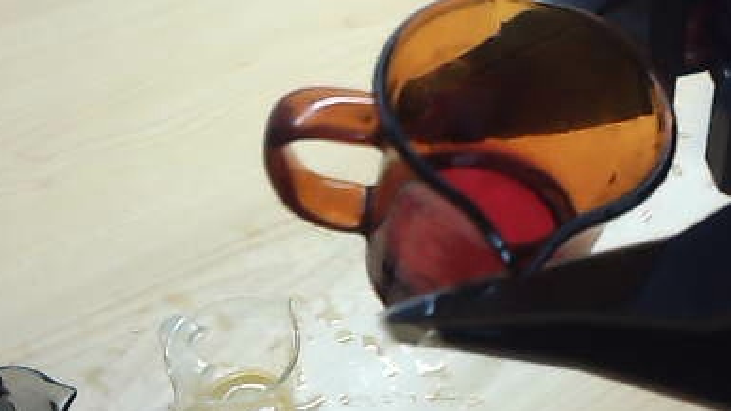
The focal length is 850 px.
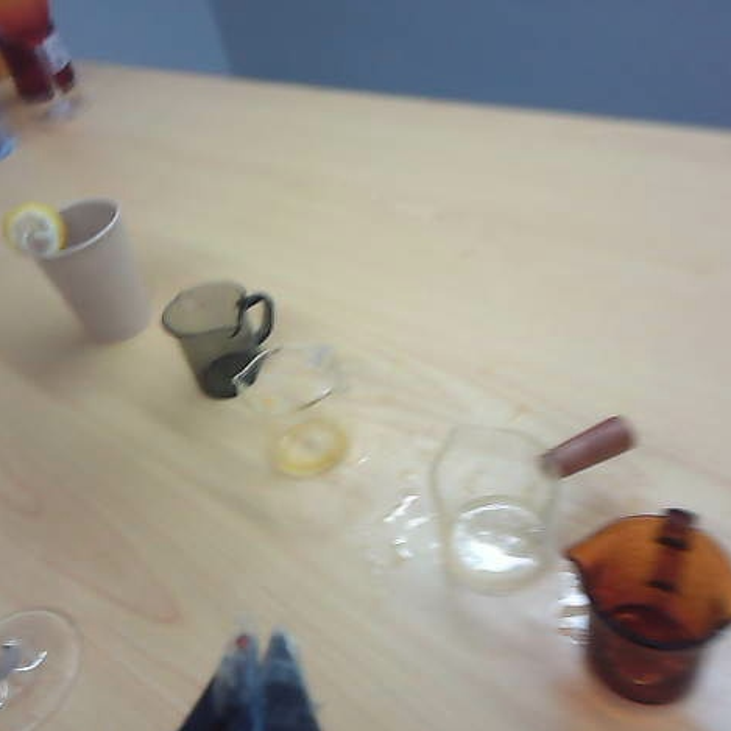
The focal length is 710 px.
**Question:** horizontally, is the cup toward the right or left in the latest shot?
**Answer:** Left.

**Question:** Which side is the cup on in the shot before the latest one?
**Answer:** Right.

